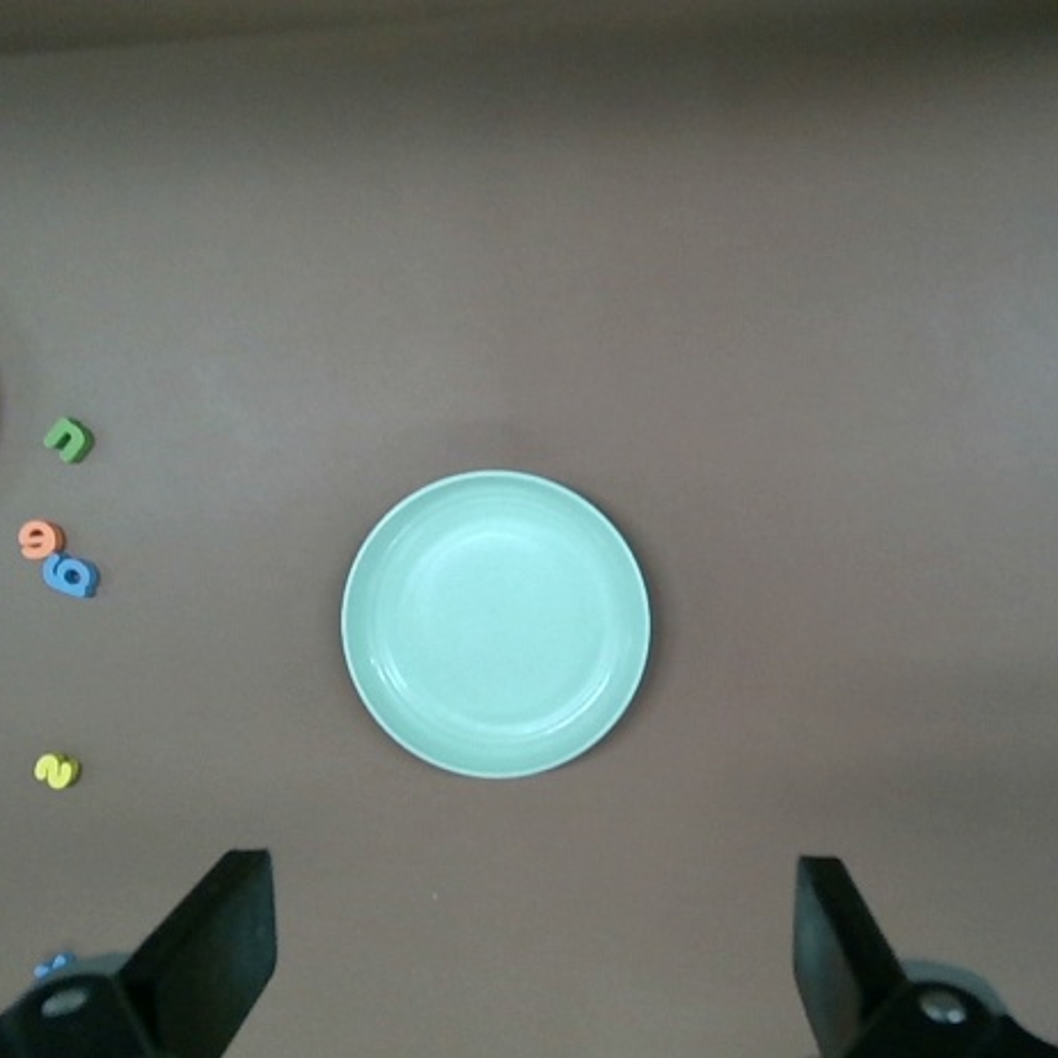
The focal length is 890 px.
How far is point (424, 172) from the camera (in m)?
0.58
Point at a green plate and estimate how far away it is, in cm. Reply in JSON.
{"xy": [495, 612], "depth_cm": 59.0}
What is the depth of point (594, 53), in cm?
57.3
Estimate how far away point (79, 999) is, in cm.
10.5
